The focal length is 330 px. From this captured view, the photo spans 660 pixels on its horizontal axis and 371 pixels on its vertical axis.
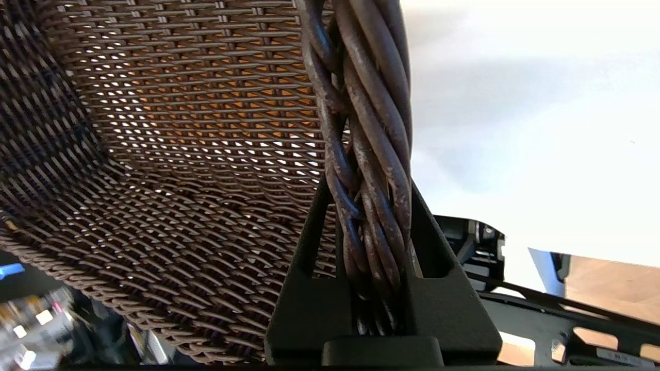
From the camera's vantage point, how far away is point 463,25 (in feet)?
1.006

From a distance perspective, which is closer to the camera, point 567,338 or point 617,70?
point 617,70

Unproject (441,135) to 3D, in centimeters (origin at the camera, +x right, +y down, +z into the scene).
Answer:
(11.8, -5.5, 35.4)

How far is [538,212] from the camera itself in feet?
1.079

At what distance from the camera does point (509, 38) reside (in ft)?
0.957

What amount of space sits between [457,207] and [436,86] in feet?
0.434

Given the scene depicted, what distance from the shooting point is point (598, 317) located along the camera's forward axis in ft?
1.032

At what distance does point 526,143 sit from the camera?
1.033 ft

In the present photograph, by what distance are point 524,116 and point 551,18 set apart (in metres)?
0.081

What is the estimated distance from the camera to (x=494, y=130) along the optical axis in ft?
1.068

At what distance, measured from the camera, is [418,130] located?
14.32 inches

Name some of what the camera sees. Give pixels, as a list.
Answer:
- twisted rim strand (366,134)

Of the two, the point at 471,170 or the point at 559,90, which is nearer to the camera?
the point at 559,90

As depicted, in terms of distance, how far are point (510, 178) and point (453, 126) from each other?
0.077 m

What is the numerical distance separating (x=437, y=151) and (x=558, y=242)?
0.148 metres

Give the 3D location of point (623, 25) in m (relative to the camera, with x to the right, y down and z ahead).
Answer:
(0.222, -0.122, 0.251)

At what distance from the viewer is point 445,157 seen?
14.17 inches

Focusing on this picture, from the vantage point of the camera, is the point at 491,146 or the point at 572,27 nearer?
the point at 572,27
